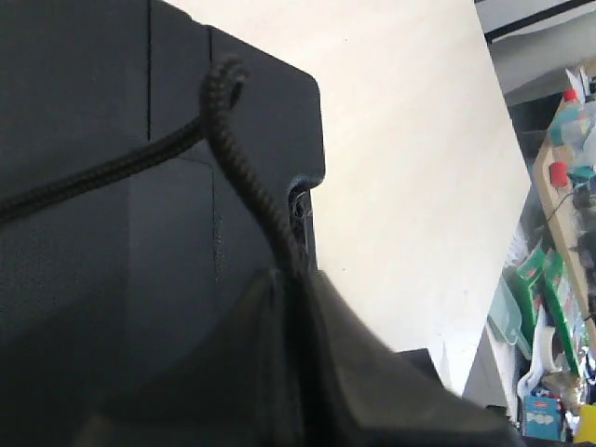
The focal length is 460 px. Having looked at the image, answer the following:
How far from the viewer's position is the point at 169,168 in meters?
0.21

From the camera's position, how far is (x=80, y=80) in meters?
0.19

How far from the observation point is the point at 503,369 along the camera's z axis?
1.05 meters

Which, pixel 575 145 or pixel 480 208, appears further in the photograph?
pixel 575 145

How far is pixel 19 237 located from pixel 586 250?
1509 millimetres

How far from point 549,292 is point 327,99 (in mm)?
1014

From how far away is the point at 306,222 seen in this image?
313 mm

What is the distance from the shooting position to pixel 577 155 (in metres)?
1.25

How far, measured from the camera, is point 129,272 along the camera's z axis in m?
0.19

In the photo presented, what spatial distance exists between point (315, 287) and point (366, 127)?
1.264 feet

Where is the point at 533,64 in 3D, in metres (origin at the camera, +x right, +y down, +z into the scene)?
(1.171, -0.679, 2.285)

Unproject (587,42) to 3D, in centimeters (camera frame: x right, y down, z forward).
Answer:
(133.4, -73.3, 211.9)

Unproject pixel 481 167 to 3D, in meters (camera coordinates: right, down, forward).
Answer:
(0.296, -0.056, 0.733)

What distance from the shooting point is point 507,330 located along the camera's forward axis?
1.05 m

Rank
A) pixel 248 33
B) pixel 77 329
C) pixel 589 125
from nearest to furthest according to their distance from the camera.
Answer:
pixel 77 329
pixel 248 33
pixel 589 125

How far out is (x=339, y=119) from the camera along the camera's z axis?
1.450 feet

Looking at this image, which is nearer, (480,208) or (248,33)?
(248,33)

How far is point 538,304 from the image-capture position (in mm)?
1147

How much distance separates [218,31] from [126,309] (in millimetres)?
160

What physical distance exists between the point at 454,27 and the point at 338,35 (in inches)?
14.10

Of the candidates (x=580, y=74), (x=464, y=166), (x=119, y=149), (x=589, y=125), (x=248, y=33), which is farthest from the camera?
(x=580, y=74)

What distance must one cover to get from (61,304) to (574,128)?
1.37m

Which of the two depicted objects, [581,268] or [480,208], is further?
[581,268]
